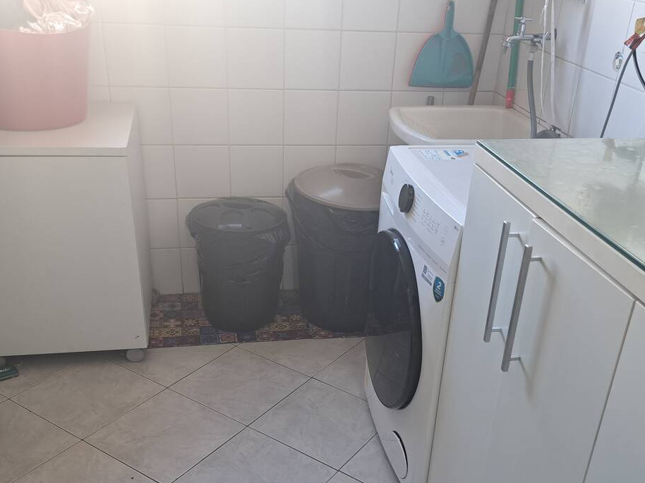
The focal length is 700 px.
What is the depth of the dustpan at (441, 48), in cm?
256.4
